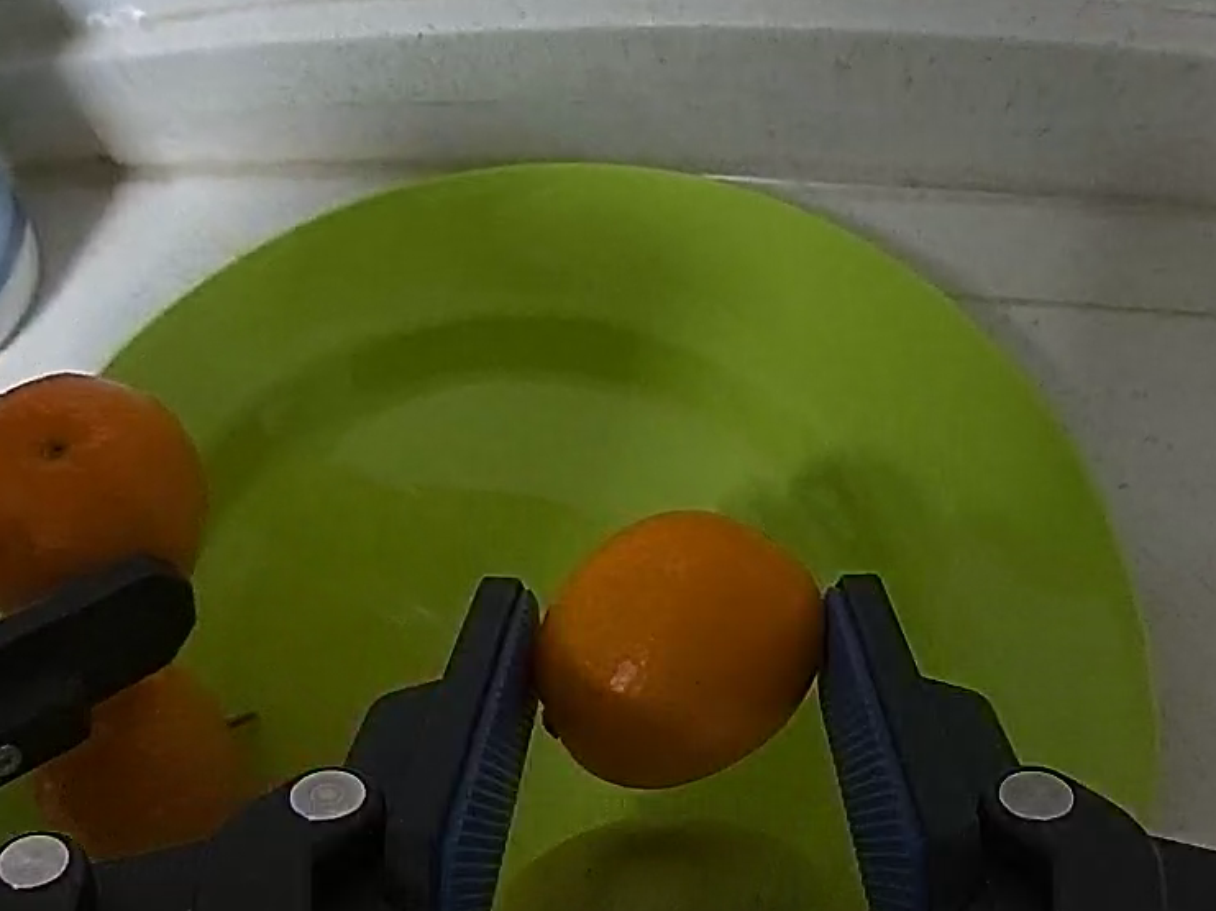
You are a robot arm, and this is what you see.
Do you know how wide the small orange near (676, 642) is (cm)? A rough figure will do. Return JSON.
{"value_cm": 3}
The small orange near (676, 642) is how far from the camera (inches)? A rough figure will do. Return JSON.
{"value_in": 4}
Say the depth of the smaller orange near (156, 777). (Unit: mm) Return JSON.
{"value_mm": 132}
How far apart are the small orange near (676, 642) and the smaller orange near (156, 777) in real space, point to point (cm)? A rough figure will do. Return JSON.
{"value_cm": 9}
